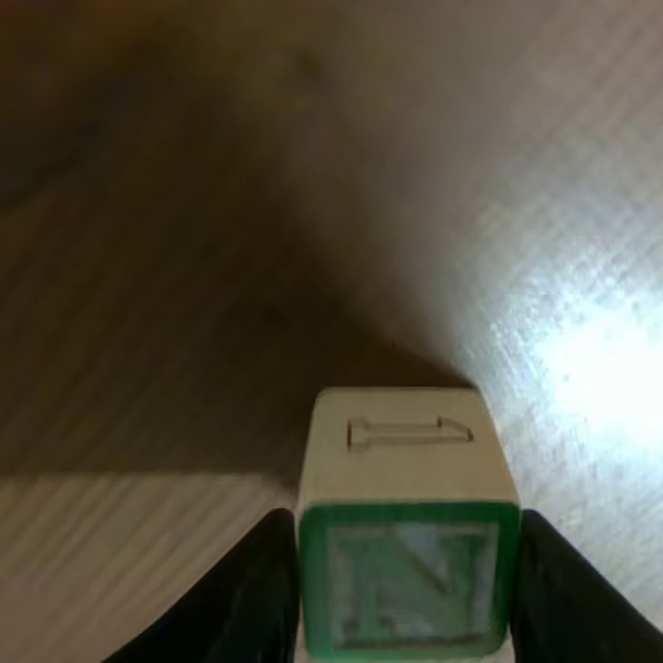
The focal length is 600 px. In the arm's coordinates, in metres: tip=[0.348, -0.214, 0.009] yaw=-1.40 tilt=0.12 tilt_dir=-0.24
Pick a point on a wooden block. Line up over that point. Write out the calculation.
Wooden block: at (411, 498)
Where the gripper would land: (390, 543)
Gap right in the image ≈ 0.002 m
Gap up in the image ≈ 0.017 m
Image right, in the arm's axes = (cos(yaw), sin(yaw)) = (cos(-1.40), sin(-1.40)) = (0.170, -0.985)
Image up, in the arm's axes = (-sin(yaw), cos(yaw)) = (0.985, 0.170)
Move = gap right · image right + gap up · image up = 0.002 · (0.170, -0.985) + 0.017 · (0.985, 0.170) = (0.017, 0.001) m
Goal = tip + move = (0.348, -0.214) + (0.017, 0.001) = (0.365, -0.213) m
Distance to move = √(0.017² + 0.001²) = 0.017 m
Lined up to begin with (within 0.02 m)? 0.017 < 0.02, so yes
